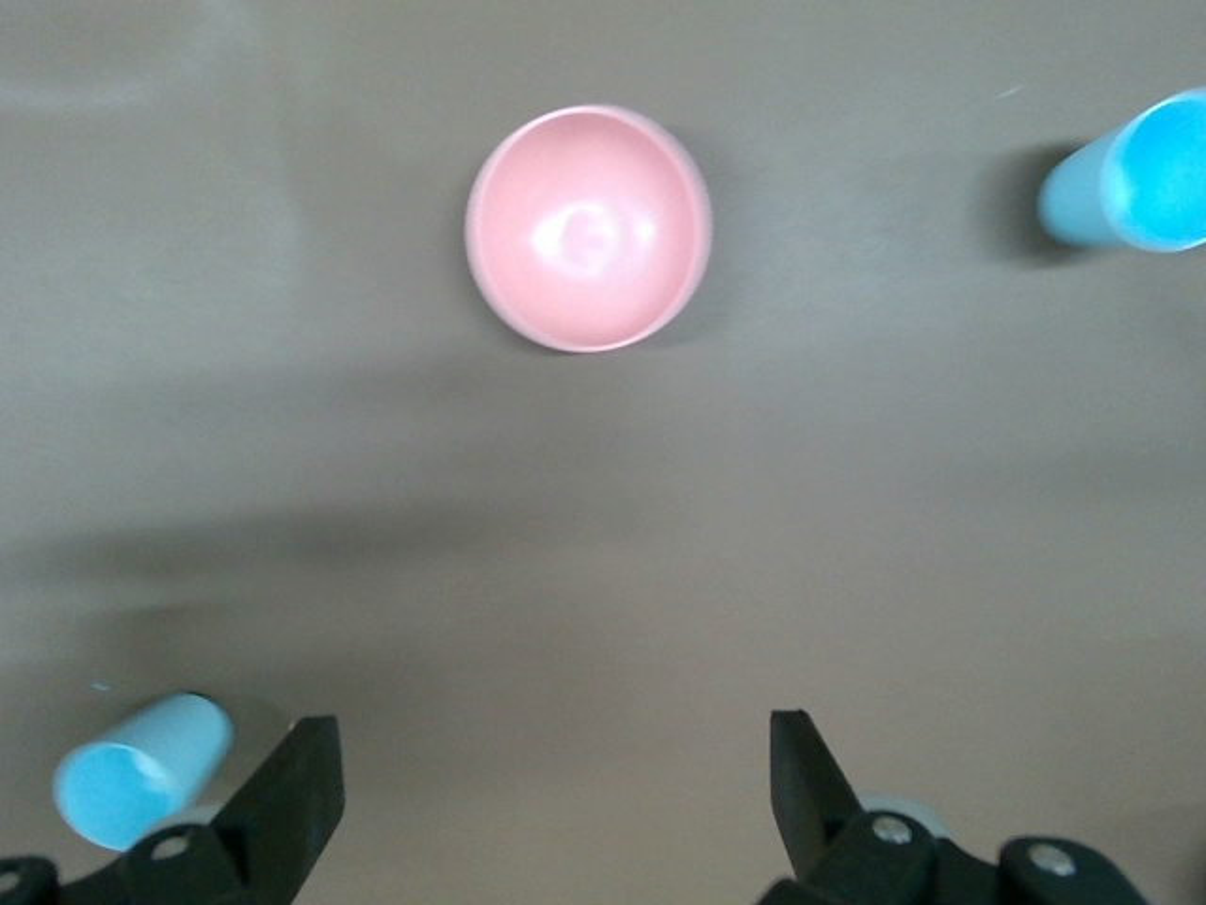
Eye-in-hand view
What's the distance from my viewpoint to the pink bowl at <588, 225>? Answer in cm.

44.7 cm

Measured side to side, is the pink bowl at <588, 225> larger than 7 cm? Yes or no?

yes

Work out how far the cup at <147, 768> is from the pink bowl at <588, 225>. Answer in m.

0.438 m

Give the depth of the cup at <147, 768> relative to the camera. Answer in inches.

17.9 in

